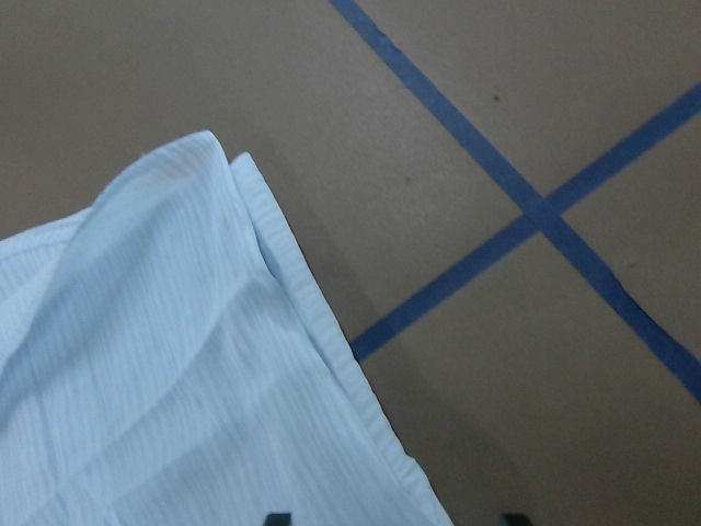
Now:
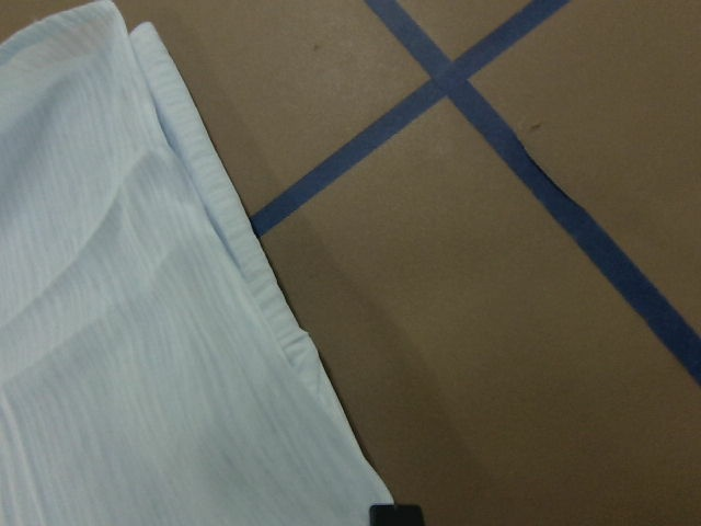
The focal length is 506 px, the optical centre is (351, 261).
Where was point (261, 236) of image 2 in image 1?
[362, 361]
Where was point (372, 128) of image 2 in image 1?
[468, 260]
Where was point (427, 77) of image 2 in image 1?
[520, 212]
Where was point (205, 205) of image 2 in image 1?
[312, 336]
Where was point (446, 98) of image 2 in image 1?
[540, 233]
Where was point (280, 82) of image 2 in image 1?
[374, 211]
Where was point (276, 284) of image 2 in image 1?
[382, 413]
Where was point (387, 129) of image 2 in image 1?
[482, 261]
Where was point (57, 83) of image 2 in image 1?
[157, 205]
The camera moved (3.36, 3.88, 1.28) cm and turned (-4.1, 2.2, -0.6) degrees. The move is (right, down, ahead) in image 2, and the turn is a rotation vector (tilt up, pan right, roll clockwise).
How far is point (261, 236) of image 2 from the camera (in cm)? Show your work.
In image 1: (362, 361)
Lens distortion: small
With the camera's turn undone = (362, 361) rotated by (4.1, -2.2, 0.6) degrees = (342, 324)
Parallax in y = 324 − 236 = 88 px
Pixels from centre = 324 − 261 = 63 px
Depth = (focal length × move down − pixels from centre × move ahead) / parallax = (506 × 3.88 − 63 × 1.28) / 88 = (1963.28 − 80.64) / 88 = 1882.64 / 88 = 21.4 cm
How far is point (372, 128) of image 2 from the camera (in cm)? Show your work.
In image 1: (468, 260)
Lens distortion: small
With the camera's turn undone = (468, 260) rotated by (4.1, -2.2, 0.6) degrees = (448, 225)
Parallax in y = 225 − 128 = 97 px
Pixels from centre = 225 − 261 = -36 px
Depth = (focal length × move down − pixels from centre × move ahead) / parallax = (506 × 3.88 − (-36) × 1.28) / 97 = (1963.28 − (-46.08)) / 97 = 2009.36 / 97 = 20.7 cm
